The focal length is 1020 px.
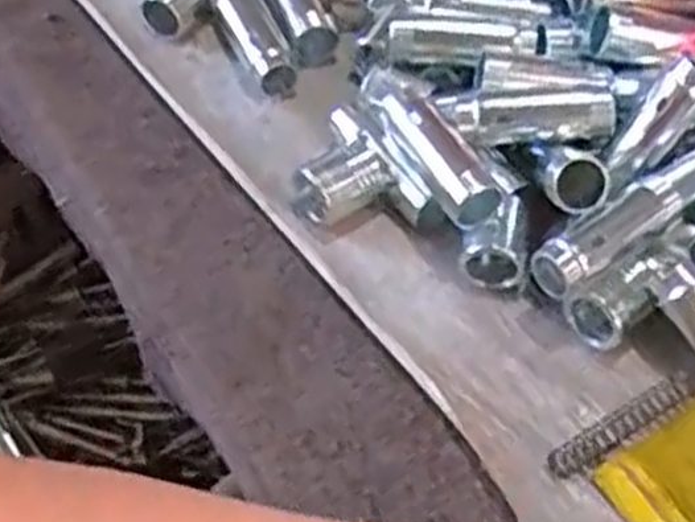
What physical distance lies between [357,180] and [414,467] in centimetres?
13.4

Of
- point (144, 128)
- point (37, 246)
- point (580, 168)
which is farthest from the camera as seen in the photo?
point (37, 246)

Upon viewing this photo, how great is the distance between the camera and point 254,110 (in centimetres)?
50.7

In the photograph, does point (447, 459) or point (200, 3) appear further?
point (200, 3)

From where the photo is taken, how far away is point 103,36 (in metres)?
0.541

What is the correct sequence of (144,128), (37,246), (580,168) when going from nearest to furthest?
(580,168), (144,128), (37,246)

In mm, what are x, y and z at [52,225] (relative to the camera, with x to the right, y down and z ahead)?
(-252, -30, 900)

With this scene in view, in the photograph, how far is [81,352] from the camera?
2.937ft

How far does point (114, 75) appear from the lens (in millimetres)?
531

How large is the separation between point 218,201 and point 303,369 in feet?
0.330

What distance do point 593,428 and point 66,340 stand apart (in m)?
0.599

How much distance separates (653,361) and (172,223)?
223 millimetres

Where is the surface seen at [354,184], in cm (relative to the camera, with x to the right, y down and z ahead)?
(0.3, -3.4, 45.8)

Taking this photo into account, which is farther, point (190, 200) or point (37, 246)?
point (37, 246)

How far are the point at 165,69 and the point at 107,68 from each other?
3.1 cm

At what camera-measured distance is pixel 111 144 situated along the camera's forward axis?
494 mm

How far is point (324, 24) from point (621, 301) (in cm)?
21.5

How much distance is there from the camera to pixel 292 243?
0.461 m

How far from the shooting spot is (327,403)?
40.9 cm

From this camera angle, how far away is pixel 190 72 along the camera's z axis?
0.527 meters

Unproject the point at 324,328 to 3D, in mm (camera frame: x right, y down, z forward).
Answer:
(-10, 28, 432)

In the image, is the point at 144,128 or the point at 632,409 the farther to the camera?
the point at 144,128

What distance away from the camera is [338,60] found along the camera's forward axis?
1.764ft
